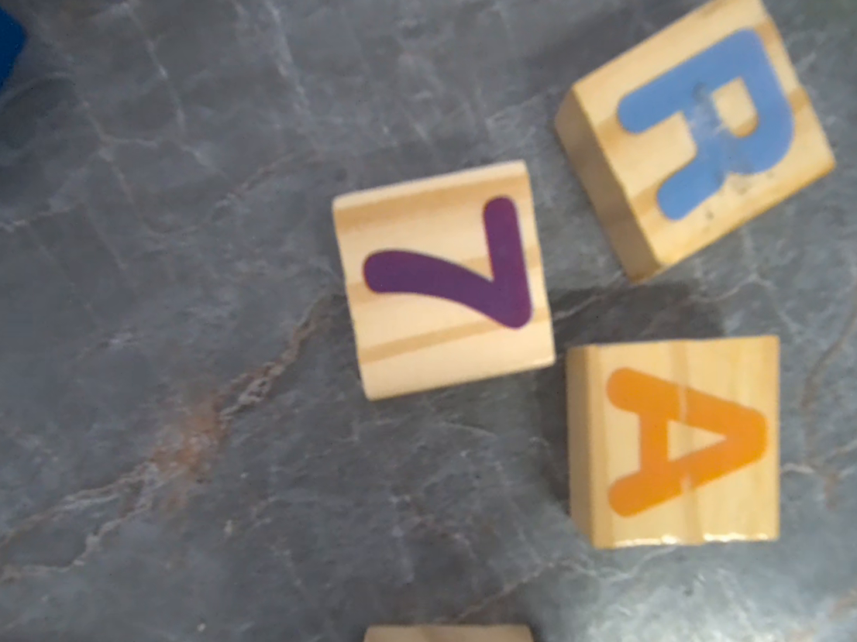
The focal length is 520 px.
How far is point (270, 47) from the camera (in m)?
0.088
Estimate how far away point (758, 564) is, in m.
0.095
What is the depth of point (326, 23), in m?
0.088
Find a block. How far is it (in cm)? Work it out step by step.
Location: (690, 129)
Edge pixels: (641, 43), (744, 221)
Apparent size = √((744 - 641)² + (221 - 43)²) = 206 px
Actual size ≈ 2.9 cm
Depth = focal length × actual size / apparent size = 520 × 2.9 / 206 = 7.3 cm
